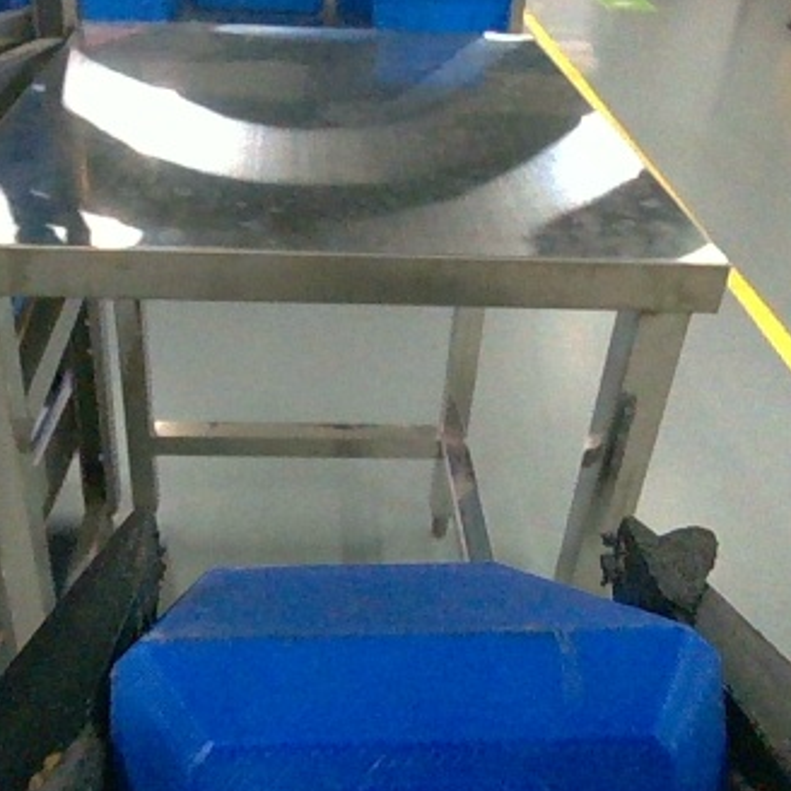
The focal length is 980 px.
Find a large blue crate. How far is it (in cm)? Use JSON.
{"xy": [476, 724], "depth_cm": 6.3}
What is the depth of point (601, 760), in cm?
6.3
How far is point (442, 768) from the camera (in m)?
0.06
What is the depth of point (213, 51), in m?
1.10
